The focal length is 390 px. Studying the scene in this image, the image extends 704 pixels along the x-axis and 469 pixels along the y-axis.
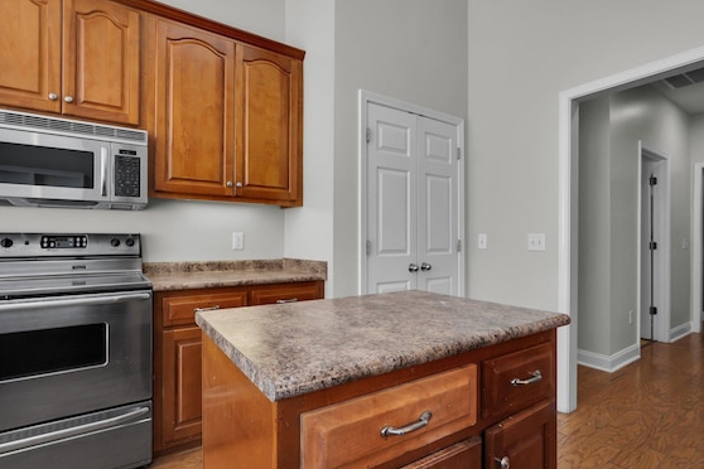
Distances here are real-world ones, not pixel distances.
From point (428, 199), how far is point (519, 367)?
2.14 meters

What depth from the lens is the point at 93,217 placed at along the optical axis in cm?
231

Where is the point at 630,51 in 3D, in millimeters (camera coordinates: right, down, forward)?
(1713, -1132, 2466)

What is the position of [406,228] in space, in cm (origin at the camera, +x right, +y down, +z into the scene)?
(41, -4, 296)

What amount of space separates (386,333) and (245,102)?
83.4 inches

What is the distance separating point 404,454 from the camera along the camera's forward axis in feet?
2.74

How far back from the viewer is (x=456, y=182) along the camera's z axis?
3.32m

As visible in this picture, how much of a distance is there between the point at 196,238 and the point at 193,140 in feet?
2.25

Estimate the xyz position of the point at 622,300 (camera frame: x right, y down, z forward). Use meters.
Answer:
(2.51, 0.62, 3.69)

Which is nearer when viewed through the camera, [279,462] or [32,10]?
[279,462]

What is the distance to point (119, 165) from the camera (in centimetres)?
211

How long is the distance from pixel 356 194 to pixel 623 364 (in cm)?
302

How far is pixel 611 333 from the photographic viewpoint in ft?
11.6

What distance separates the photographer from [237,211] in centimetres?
287

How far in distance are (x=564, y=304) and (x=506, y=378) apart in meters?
2.00

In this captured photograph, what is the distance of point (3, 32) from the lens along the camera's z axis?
6.14ft

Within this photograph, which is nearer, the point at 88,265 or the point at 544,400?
the point at 544,400

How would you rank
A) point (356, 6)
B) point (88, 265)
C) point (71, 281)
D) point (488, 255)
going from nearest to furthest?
point (71, 281)
point (88, 265)
point (356, 6)
point (488, 255)

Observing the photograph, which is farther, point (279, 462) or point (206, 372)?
point (206, 372)

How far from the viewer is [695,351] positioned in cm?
408

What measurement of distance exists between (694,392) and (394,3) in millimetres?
3667

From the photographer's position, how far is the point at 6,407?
161 centimetres

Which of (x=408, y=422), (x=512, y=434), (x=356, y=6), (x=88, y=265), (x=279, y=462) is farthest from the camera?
(x=356, y=6)
